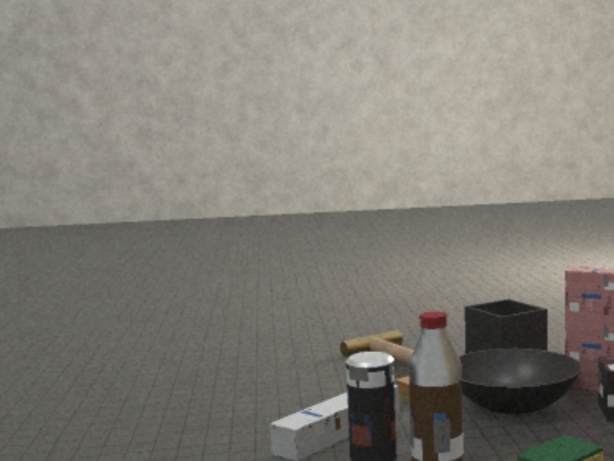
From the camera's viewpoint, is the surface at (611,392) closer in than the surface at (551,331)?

yes

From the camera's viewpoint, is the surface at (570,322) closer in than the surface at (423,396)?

no

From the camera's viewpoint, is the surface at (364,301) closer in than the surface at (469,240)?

yes

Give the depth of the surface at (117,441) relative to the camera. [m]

about 1.17 meters

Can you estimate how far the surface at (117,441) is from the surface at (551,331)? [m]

about 0.79 meters

